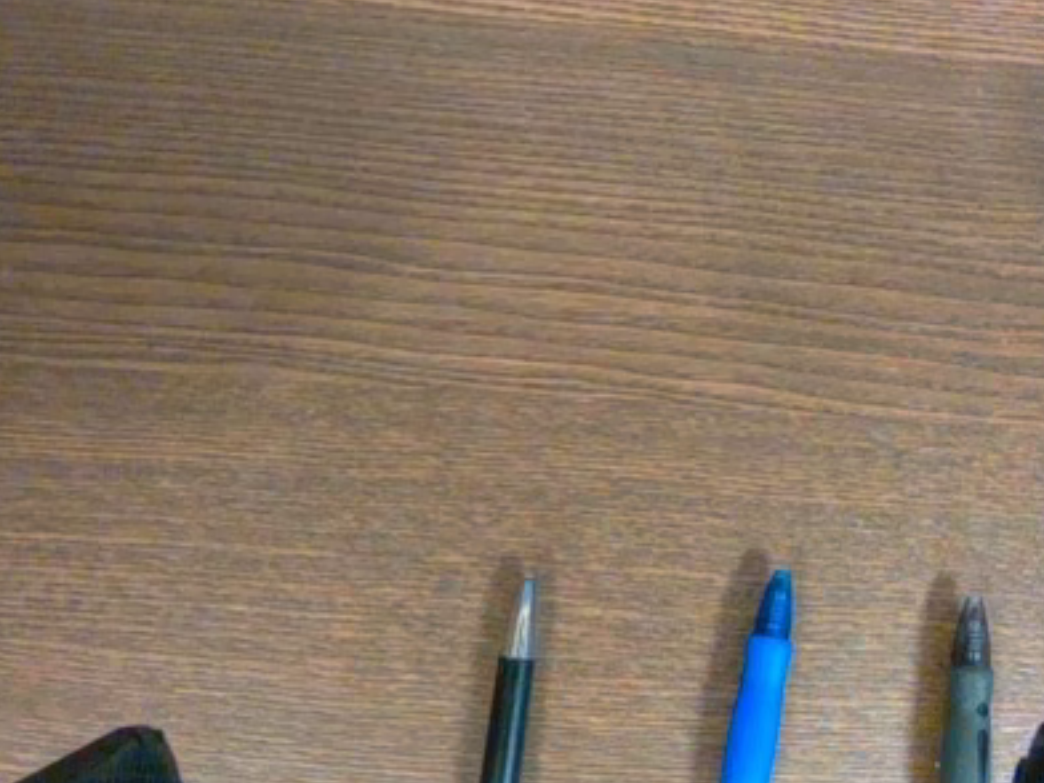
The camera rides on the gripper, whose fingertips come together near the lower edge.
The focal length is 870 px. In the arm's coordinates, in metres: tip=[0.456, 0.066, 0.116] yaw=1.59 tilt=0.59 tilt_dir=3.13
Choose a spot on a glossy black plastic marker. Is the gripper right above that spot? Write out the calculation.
Glossy black plastic marker: pixel (507, 733)
Going straight down, the gripper lands at: (595, 665)
Error right in the image ≈ -0.021 m
Error up in the image ≈ -0.017 m
Image right, in the arm's axes = (cos(yaw), sin(yaw)) = (cos(1.59), sin(1.59)) = (-0.019, 1.000)
Image up, in the arm's axes = (-sin(yaw), cos(yaw)) = (-1.000, -0.019)
Move = error right · image right + error up · image up = -0.021 · (-0.019, 1.000) + (-0.017) · (-1.000, -0.019) = (0.017, -0.021) m
Target = tip + move = (0.456, 0.066) + (0.017, -0.021) = (0.473, 0.045) m
Distance to move = √(0.017² + (-0.021)²) = 0.027 m
Lined up (within 0.02 m)? 0.027 ≥ 0.02, so no
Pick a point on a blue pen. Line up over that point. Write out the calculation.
Blue pen: pixel (755, 725)
Going straight down, the gripper lands at: (595, 665)
Error right in the image ≈ 0.038 m
Error up in the image ≈ -0.013 m
Image right, in the arm's axes = (cos(yaw), sin(yaw)) = (cos(1.59), sin(1.59)) = (-0.019, 1.000)
Image up, in the arm's axes = (-sin(yaw), cos(yaw)) = (-1.000, -0.019)
Move = error right · image right + error up · image up = 0.038 · (-0.019, 1.000) + (-0.013) · (-1.000, -0.019) = (0.012, 0.038) m
Target = tip + move = (0.456, 0.066) + (0.012, 0.038) = (0.468, 0.104) m
Distance to move = √(0.012² + 0.038²) = 0.040 m
Already lined up (within 0.02 m)? 0.040 ≥ 0.02, so no
